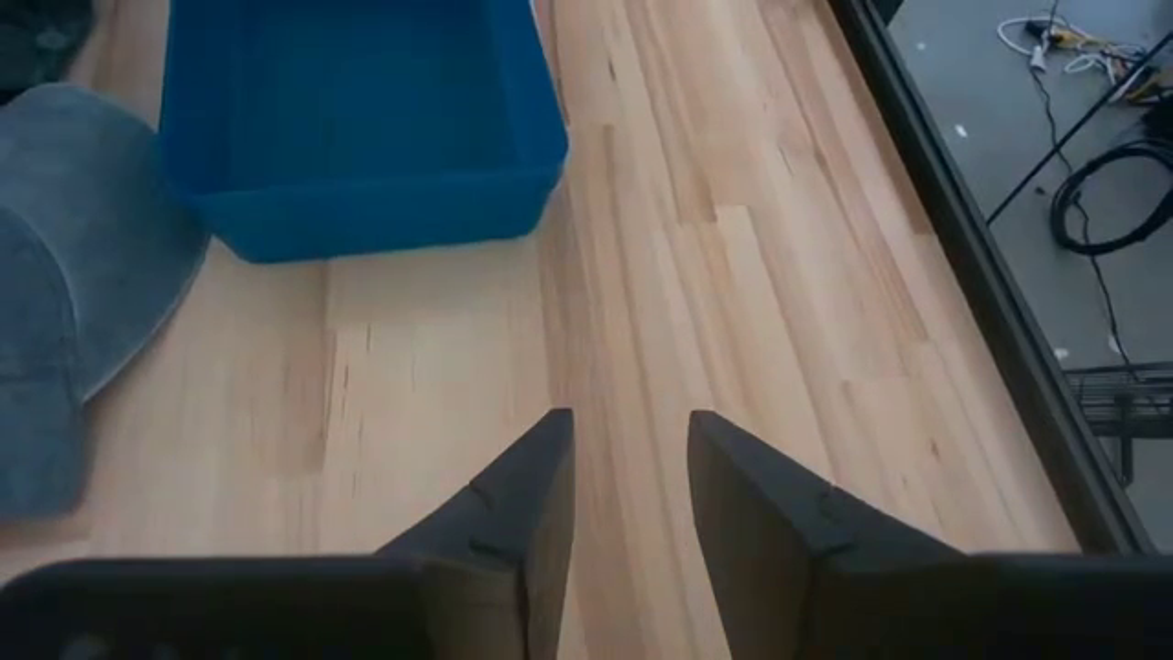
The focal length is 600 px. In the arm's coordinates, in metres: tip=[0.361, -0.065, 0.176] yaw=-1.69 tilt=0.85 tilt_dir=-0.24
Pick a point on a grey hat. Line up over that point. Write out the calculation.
Grey hat: at (103, 241)
Spot straight below the gripper: (549, 562)
Error right in the picture ≈ -0.215 m
Error up in the picture ≈ 0.130 m
Picture right, in the arm's axes = (cos(yaw), sin(yaw)) = (cos(-1.69), sin(-1.69)) = (-0.119, -0.993)
Picture up, in the arm's axes = (-sin(yaw), cos(yaw)) = (0.993, -0.119)
Move = error right * picture right + error up * picture up = -0.215 * (-0.119, -0.993) + 0.130 * (0.993, -0.119) = (0.155, 0.198) m
Goal = tip + move = (0.361, -0.065) + (0.155, 0.198) = (0.516, 0.133) m
Distance to move = sqrt(0.155^2 + 0.198^2) = 0.251 m
Already lined up (within 0.02 m)? 0.251 >= 0.02, so no
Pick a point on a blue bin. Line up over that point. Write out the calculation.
Blue bin: at (363, 131)
Spot straight below the gripper: (549, 562)
Error right in the picture ≈ -0.123 m
Error up in the picture ≈ 0.247 m
Picture right, in the arm's axes = (cos(yaw), sin(yaw)) = (cos(-1.69), sin(-1.69)) = (-0.119, -0.993)
Picture up, in the arm's axes = (-sin(yaw), cos(yaw)) = (0.993, -0.119)
Move = error right * picture right + error up * picture up = -0.123 * (-0.119, -0.993) + 0.247 * (0.993, -0.119) = (0.260, 0.093) m
Goal = tip + move = (0.361, -0.065) + (0.260, 0.093) = (0.621, 0.028) m
Distance to move = sqrt(0.260^2 + 0.093^2) = 0.276 m
Already lined up (within 0.02 m)? 0.276 >= 0.02, so no
